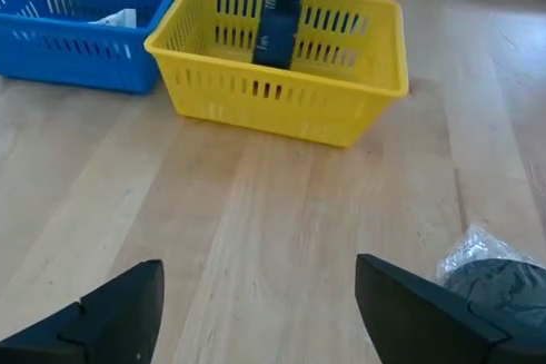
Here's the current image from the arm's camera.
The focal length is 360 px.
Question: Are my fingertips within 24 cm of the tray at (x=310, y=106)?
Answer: yes

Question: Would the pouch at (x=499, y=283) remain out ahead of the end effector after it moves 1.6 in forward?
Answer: yes

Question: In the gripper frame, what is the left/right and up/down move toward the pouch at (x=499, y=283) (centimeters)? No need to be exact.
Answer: Move 13 cm right and 4 cm down.

